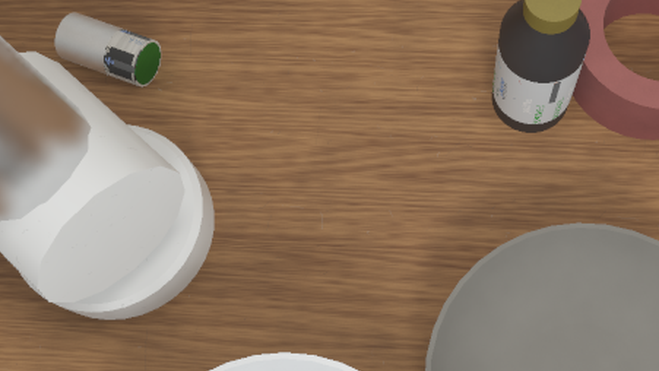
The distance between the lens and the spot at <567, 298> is 19.3 inches.
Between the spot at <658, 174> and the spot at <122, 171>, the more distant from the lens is the spot at <658, 174>.
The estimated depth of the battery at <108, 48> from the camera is 22.1 inches.
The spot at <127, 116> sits 22.8 inches from the camera.
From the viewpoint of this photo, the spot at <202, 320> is 20.6 inches away.
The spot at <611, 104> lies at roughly 19.7 inches from the camera.
